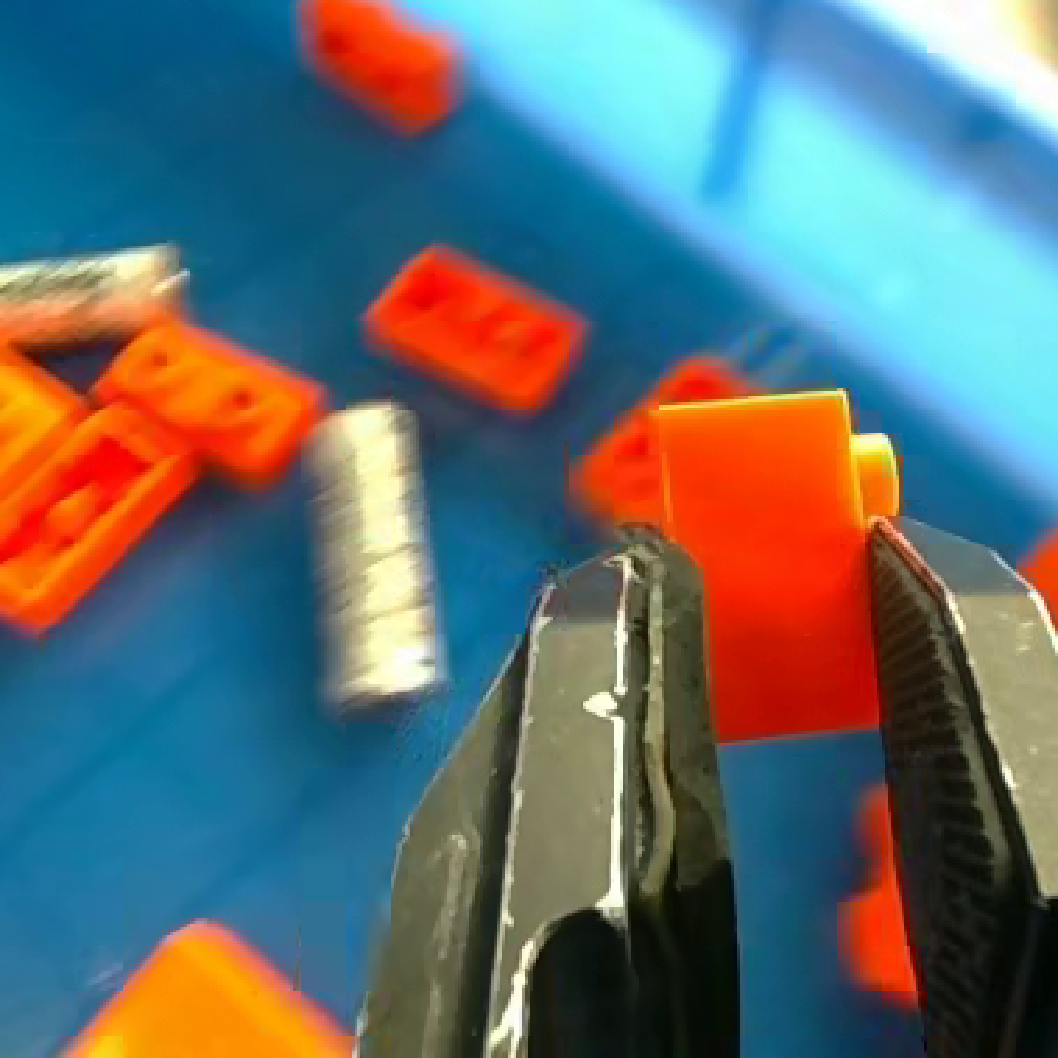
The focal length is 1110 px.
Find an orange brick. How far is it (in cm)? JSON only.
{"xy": [766, 540], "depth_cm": 9.9}
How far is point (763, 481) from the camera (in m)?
0.100
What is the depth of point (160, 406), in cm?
17.0
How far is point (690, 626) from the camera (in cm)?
7.8
